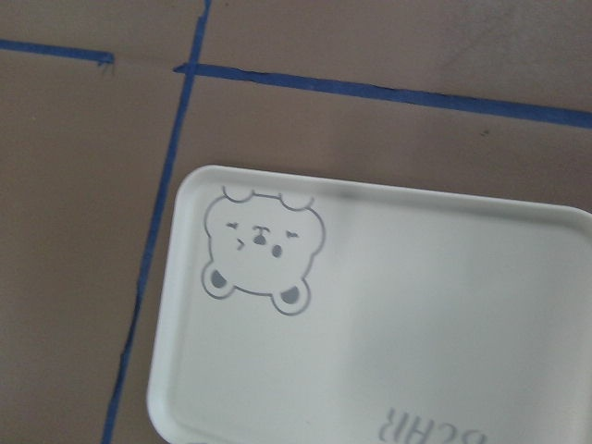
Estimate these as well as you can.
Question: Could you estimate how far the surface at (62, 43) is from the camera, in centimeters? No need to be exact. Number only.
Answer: 42

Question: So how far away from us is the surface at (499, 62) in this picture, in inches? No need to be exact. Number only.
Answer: 11

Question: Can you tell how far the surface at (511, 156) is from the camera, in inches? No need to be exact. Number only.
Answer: 11

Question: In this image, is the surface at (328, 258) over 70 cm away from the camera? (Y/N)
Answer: N.

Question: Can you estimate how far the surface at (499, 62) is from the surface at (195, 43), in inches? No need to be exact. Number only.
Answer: 10

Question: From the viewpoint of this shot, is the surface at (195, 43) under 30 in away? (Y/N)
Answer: Y.

